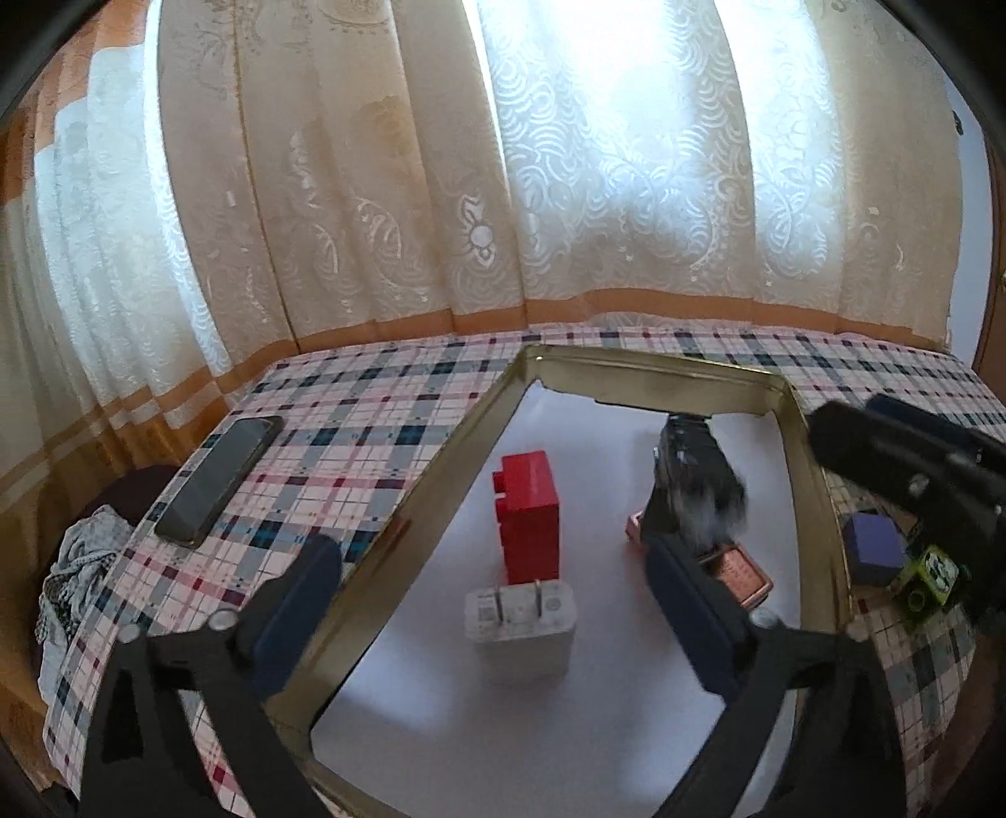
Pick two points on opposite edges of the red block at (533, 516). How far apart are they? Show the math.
Physical span ≈ 2.2 cm
Edge pixels: (498, 521), (558, 513)
Span in the image = √((558 − 498)² + (521 − 513)²) = 61 px
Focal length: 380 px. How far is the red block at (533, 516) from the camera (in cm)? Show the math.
Depth = focal length × physical span ÷ span in the image = 380 × 2.2 ÷ 61 = 13.7 cm
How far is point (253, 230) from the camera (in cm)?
36.2
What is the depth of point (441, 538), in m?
0.201
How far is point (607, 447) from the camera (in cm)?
24.4
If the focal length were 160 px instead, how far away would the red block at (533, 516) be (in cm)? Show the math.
Depth = focal length × physical span ÷ span in the image = 160 × 2.2 ÷ 61 = 5.8 cm
